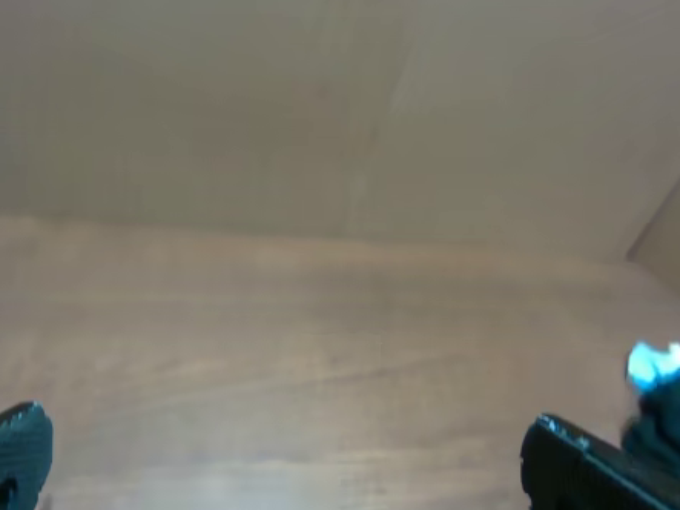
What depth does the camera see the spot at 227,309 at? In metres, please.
0.587 metres or so.
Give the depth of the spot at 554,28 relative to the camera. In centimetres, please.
Roughly 69.9 centimetres from the viewpoint.
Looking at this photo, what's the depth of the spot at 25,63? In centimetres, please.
I'd estimate 49.6 centimetres.
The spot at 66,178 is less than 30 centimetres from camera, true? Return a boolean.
false
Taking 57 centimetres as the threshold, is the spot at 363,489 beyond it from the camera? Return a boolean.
false
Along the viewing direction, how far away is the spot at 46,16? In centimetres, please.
47.7 centimetres from the camera.
